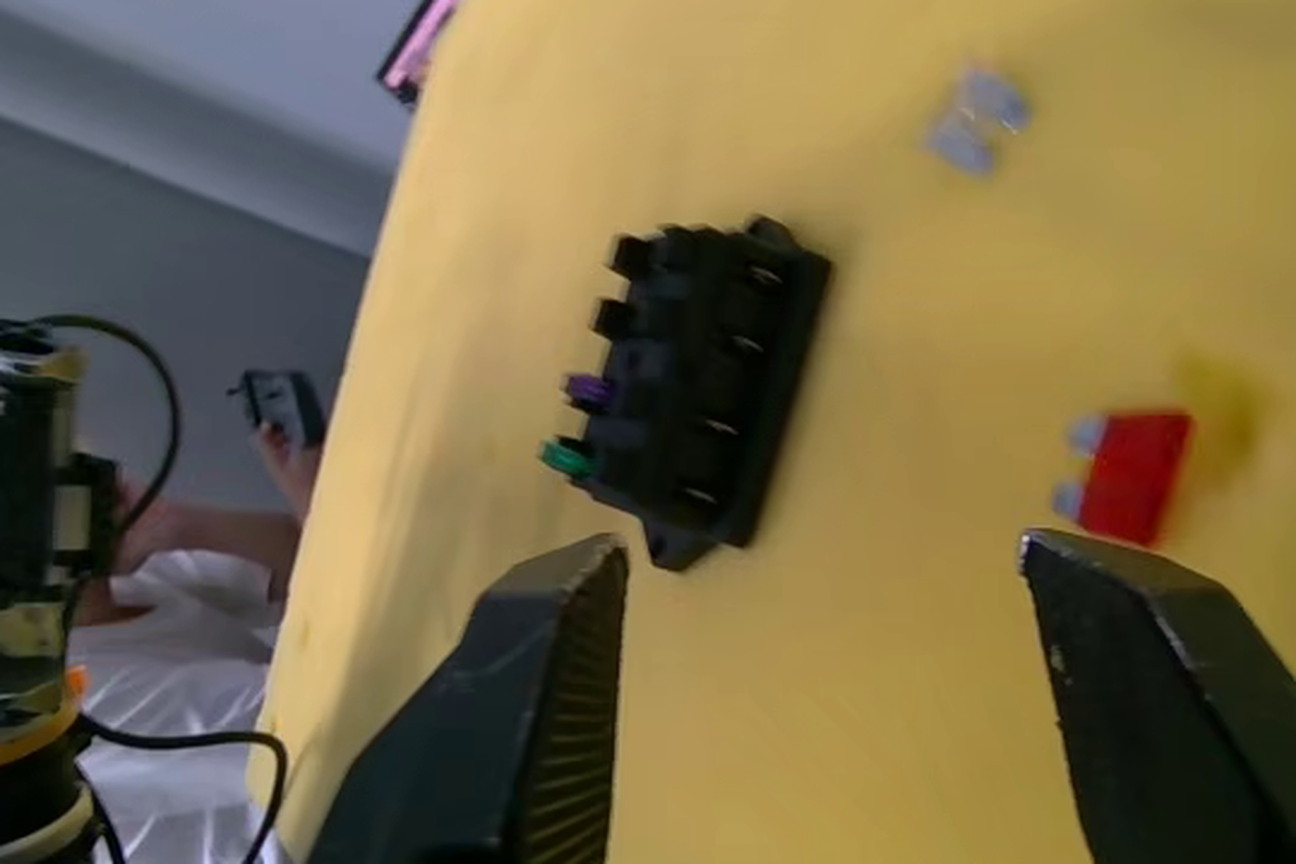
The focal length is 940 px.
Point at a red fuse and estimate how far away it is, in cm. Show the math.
Location: (1136, 471)
Edges: (1089, 455), (1173, 484)
Size in the image = √((1173 − 1089)² + (484 − 455)²) = 89 px
Real size ≈ 1.2 cm
Depth = focal length × real size / size in the image = 940 × 1.2 / 89 = 12.7 cm
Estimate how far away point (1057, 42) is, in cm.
15.9
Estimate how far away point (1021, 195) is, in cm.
15.6
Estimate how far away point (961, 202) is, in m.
0.170
